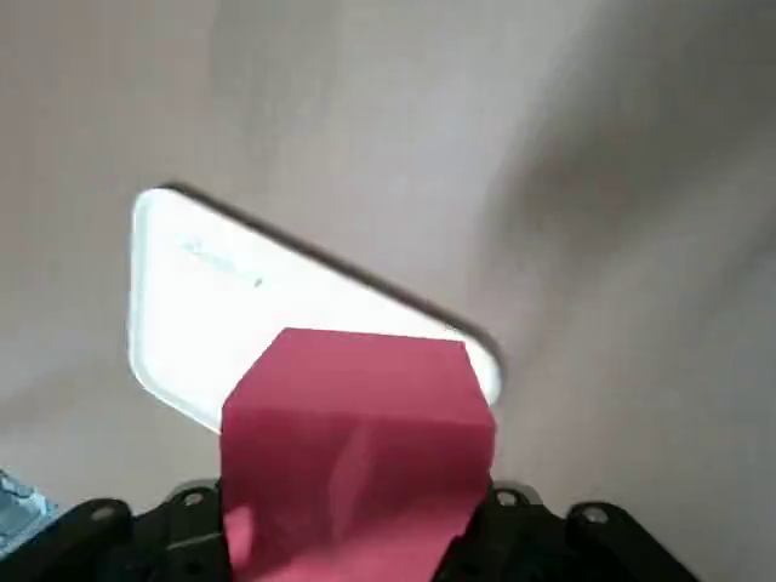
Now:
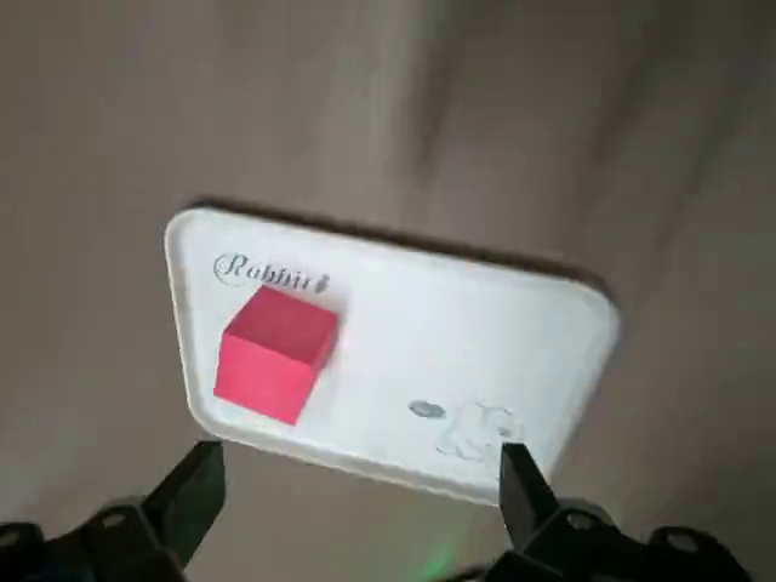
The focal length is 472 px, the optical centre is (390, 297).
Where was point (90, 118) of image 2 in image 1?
[87, 86]
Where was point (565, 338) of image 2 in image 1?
hidden
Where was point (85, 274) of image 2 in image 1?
[60, 223]
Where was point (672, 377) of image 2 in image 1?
[563, 457]
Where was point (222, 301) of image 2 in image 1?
[173, 278]
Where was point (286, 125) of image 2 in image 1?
[253, 135]
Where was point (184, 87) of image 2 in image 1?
[171, 80]
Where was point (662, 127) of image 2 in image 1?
[583, 222]
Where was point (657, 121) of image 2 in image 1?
[579, 215]
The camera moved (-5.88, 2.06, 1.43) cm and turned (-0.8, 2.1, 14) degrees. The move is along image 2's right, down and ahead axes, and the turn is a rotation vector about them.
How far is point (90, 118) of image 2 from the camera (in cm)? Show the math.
Same point in image 1: (87, 86)
Lens distortion: small
Without the rotation = (87, 86) rotated by (0.8, -2.1, -14) degrees = (16, 157)
Parallax in x = 16 − 90 = -74 px
Pixels from centre = 16 − 390 = -374 px
Depth = (focal length × move right − pixels from centre × move ahead) ÷ parallax = (472 × (-5.88) − (-374) × 1.43) ÷ (-74) = (-2775.36 − (-534.82)) ÷ (-74) = -2240.54 ÷ (-74) = 30.3 cm
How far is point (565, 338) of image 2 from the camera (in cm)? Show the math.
Same point in image 1: hidden, so can't triangulate
Estimated depth ≈ 31.0 cm
